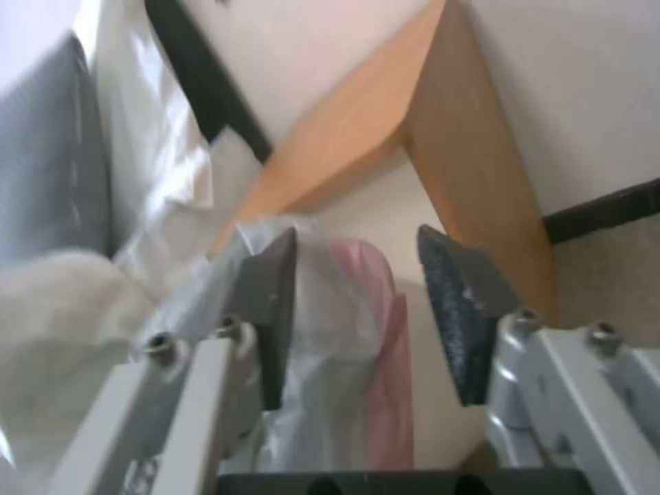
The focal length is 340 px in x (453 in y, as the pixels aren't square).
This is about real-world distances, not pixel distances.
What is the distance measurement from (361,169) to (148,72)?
56.3 cm

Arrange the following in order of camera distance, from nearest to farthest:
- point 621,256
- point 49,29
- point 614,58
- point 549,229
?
point 614,58 < point 621,256 < point 549,229 < point 49,29

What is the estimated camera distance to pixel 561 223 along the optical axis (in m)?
0.654

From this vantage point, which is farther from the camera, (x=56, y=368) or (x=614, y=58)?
(x=614, y=58)

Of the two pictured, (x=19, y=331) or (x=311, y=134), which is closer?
(x=19, y=331)

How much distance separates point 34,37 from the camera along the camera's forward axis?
2.991ft

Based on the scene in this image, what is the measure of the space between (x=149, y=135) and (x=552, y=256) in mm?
827

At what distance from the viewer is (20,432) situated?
0.344m

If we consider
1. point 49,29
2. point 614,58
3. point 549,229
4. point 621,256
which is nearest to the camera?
point 614,58

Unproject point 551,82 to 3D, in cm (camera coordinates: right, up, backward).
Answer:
(36.1, 20.3, -54.3)

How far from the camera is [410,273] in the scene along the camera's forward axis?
0.409m

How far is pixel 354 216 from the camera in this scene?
393 mm

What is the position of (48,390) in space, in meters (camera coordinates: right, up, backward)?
(-0.321, -0.122, -0.374)

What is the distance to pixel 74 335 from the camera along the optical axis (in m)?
0.400

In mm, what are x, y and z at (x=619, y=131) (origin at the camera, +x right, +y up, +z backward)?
(477, 143, -547)

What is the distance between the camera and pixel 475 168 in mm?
426

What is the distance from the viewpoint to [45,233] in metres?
0.560

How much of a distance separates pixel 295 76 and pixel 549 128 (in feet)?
1.601

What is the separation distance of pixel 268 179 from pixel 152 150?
26.7cm

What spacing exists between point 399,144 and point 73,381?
1.421 feet

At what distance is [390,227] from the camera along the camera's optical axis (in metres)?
0.383

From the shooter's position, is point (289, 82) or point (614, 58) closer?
point (614, 58)

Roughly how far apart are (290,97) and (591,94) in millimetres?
554
